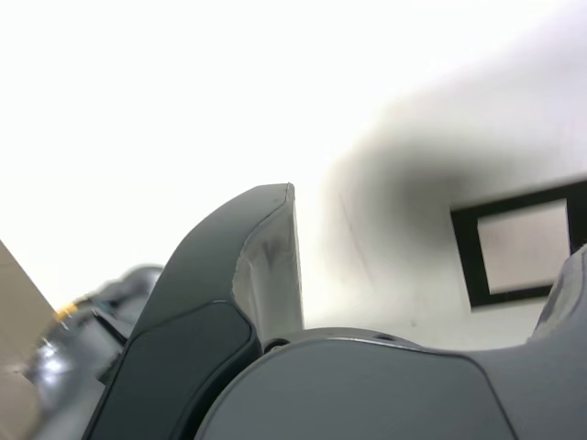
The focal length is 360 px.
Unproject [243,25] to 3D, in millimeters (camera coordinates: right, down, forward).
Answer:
(-33, -139, 253)

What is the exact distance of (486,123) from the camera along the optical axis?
0.817 feet

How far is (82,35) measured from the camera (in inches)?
11.03

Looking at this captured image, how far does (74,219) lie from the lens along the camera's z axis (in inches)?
14.60

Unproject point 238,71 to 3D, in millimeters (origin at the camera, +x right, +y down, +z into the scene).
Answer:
(-39, -112, 268)

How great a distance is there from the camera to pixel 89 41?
28.1 centimetres

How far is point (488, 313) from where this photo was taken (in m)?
0.319

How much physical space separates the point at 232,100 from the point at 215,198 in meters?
0.089

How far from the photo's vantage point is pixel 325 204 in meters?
0.304

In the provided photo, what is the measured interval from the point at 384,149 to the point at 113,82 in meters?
0.227

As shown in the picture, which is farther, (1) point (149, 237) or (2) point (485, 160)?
(1) point (149, 237)

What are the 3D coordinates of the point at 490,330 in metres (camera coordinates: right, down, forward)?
(0.184, 0.101, 0.327)

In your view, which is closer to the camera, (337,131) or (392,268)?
(337,131)

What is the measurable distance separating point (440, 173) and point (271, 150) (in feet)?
0.435

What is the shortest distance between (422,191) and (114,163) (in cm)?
27.3

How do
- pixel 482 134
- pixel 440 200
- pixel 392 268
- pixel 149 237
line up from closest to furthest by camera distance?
pixel 482 134 → pixel 440 200 → pixel 392 268 → pixel 149 237

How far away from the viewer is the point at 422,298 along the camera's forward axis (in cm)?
32.6

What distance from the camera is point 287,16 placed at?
24.4 centimetres

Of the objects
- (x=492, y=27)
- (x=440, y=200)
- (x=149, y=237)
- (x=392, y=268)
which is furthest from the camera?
(x=149, y=237)

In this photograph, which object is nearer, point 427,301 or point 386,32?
point 386,32

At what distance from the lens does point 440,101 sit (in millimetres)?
249

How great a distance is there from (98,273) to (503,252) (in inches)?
16.01

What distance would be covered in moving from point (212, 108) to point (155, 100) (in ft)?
0.163
